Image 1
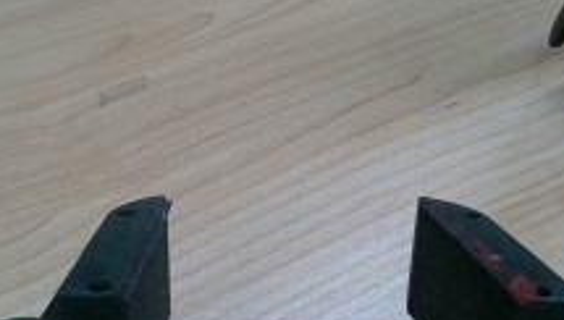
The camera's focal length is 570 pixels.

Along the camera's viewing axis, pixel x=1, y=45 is 0.253 m out.
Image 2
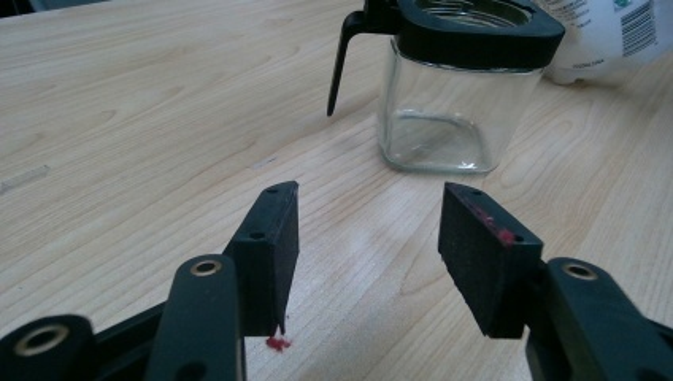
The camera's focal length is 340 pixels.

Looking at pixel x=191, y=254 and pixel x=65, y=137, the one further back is pixel x=65, y=137.
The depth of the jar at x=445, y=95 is 0.166 m.
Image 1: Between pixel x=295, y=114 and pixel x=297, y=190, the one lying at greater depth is pixel x=295, y=114.
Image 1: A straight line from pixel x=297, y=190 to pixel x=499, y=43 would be 0.133 m long.
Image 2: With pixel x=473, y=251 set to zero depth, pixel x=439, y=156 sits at 0.107 m.
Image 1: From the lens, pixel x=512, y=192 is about 0.195 m away.
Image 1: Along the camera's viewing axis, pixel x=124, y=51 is 0.252 m out.
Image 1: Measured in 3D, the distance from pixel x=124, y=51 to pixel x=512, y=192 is 0.168 m.
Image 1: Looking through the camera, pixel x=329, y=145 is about 0.210 m away.
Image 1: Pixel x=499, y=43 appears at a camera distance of 0.267 m.
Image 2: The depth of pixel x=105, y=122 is 0.222 m.
